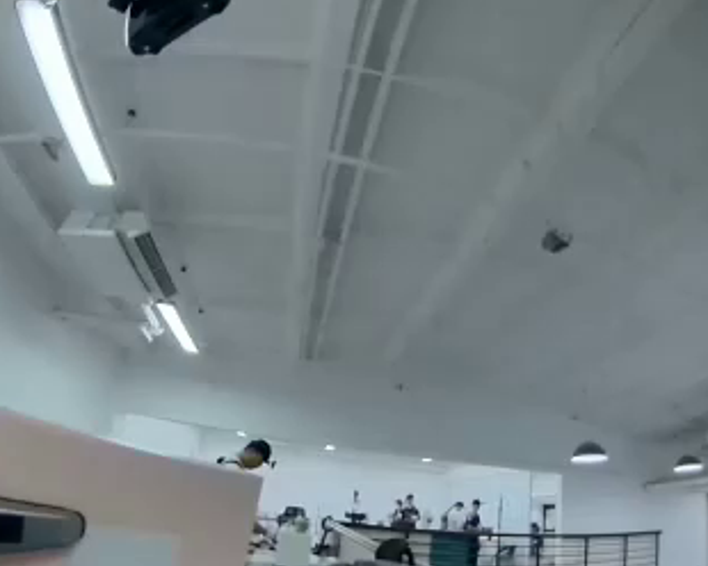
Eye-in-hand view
(1) Pick the farther one: pixel (638, 327) or pixel (524, 482).
Solution: Pixel (524, 482).
(2) Pick the farther one: pixel (524, 498) or pixel (339, 548).
Solution: Pixel (524, 498).
(3) Pick the farther one: pixel (544, 329) or pixel (430, 507).
Solution: Pixel (430, 507).
(4) Give the depth of pixel (435, 290) relative to the camera.
Solution: Approximately 3.71 metres.
